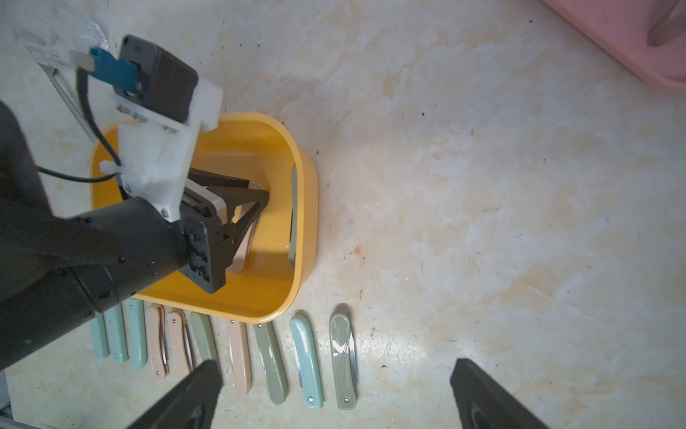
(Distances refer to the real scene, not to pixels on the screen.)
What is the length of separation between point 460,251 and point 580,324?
0.338 feet

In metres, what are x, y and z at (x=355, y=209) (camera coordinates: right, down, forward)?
(0.017, -0.013, 0.238)

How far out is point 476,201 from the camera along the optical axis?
207mm

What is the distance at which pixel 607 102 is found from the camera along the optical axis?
17.6 cm

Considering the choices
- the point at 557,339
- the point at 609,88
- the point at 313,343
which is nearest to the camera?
the point at 609,88

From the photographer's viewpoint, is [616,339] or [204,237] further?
[616,339]

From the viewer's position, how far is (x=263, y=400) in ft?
0.951

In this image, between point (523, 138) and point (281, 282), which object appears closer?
point (523, 138)

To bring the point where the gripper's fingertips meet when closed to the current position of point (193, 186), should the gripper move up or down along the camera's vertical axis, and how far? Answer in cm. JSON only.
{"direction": "up", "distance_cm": 7.5}

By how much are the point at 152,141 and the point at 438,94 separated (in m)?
0.219

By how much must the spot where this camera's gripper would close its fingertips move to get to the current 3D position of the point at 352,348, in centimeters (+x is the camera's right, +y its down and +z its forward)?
(1.4, 7.0, 15.4)

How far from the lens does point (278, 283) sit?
0.259 meters

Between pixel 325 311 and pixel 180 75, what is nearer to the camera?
pixel 180 75

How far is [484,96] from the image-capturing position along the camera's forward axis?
19.9 centimetres

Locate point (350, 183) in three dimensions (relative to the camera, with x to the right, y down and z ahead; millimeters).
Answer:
(12, -36, 238)

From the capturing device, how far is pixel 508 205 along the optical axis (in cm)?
20.0

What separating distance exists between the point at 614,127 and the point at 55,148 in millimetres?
670

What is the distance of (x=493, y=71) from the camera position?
0.640 ft

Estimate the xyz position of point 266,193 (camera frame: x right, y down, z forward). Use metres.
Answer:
(-0.073, -0.028, 0.246)

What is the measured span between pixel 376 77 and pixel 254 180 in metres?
0.157

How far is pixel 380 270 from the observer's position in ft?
0.775

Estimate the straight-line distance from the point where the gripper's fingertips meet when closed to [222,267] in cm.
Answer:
12.1

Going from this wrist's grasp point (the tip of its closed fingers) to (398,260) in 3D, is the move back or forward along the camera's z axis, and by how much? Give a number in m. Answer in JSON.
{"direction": "forward", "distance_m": 0.135}

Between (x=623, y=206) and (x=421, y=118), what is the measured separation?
16.1cm

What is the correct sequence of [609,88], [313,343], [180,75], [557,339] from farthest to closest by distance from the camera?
1. [313,343]
2. [557,339]
3. [609,88]
4. [180,75]

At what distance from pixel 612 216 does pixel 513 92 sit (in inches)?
4.52

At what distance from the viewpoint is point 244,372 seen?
28.5 centimetres
